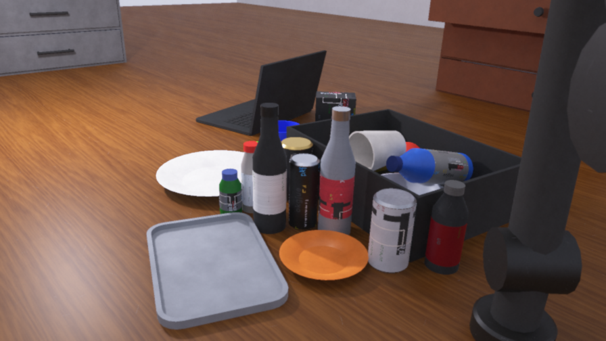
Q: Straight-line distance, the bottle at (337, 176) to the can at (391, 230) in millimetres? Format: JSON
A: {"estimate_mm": 135}
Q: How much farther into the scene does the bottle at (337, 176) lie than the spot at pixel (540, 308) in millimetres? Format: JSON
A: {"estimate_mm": 220}
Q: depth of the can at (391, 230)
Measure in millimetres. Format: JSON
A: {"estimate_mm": 720}
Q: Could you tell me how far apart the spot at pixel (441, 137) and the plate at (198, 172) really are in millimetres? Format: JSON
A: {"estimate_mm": 555}
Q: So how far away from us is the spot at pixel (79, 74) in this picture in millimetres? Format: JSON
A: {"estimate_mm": 1984}
